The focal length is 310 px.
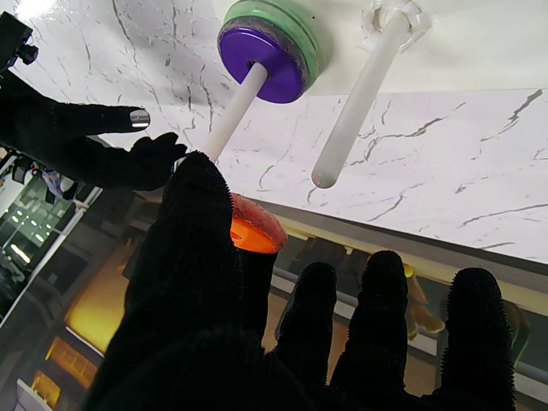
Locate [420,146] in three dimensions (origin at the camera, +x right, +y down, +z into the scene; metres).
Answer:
(0.121, -0.049, 0.252)

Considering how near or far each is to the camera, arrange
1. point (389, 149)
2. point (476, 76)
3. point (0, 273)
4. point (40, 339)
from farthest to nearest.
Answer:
1. point (0, 273)
2. point (40, 339)
3. point (389, 149)
4. point (476, 76)

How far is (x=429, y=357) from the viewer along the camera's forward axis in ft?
1.72

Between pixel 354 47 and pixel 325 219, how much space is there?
0.61 meters

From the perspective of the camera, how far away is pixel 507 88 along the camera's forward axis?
0.14 meters

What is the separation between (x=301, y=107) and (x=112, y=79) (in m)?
0.30

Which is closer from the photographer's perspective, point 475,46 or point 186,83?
point 475,46

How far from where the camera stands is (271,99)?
198mm

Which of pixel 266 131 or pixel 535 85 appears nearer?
pixel 535 85

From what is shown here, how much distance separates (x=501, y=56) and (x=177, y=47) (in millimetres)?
270

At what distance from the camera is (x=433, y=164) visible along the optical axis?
26.3cm

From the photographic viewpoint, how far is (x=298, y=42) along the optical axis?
0.16m

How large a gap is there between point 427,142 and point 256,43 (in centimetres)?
15.9

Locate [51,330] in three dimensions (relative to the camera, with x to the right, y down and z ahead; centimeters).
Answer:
(-70.5, 39.9, 101.3)

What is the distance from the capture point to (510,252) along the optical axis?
0.32 m

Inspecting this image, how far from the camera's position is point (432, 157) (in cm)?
25.5

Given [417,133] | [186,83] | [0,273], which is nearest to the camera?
[417,133]

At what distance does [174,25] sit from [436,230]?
0.34 meters

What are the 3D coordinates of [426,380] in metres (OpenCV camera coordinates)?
(0.264, 0.303, 0.515)

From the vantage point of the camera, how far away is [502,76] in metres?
0.13

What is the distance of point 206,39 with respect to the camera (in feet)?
0.89

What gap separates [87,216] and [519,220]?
1412mm

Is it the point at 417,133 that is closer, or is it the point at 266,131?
the point at 417,133
